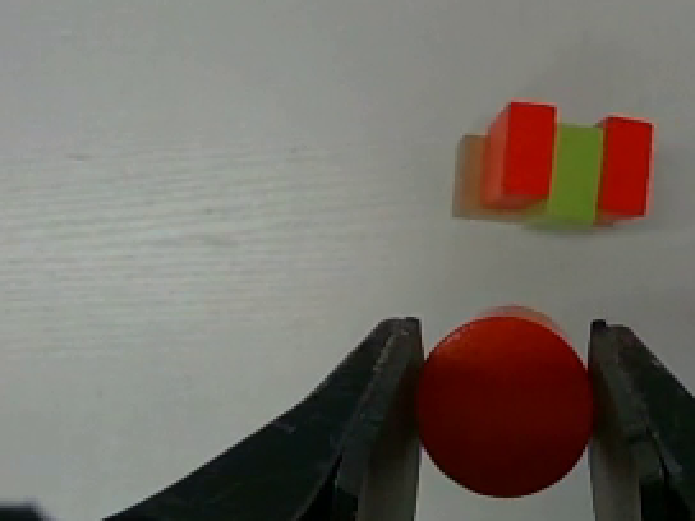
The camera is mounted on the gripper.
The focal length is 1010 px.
Operator: Who is nearer to the camera, the surface at column 688, row 49 or the surface at column 461, row 473?
Robot: surface at column 461, row 473
Operator: Work out how far the surface at column 456, row 340 is from the camera's viewpoint. [centimetres] Just the number.
Robot: 13.5
Operator: How far into the scene is the surface at column 297, row 335, counting from the camera? [centimetres] Just the number.
Robot: 33.1
Operator: Report the point-to-point distance between the surface at column 297, row 335 and the surface at column 456, row 340. [centimetres] Just the number.
Robot: 19.9
